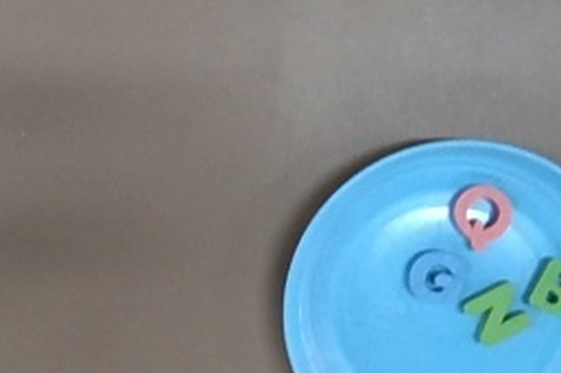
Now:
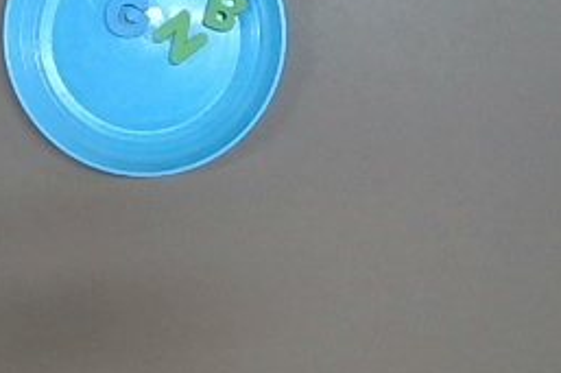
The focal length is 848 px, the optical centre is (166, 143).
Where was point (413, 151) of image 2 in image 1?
out of view
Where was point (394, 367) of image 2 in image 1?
out of view
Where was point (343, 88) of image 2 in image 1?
out of view
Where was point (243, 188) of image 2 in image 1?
out of view
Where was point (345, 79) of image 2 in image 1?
out of view
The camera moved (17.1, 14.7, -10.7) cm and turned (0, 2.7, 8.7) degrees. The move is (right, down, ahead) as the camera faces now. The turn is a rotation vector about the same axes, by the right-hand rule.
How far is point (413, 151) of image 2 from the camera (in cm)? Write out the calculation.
Match in image 1: out of view, so can't triangulate
Depth: about 61.8 cm
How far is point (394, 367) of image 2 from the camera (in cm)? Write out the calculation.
Match in image 1: out of view, so can't triangulate
Depth: about 63.1 cm
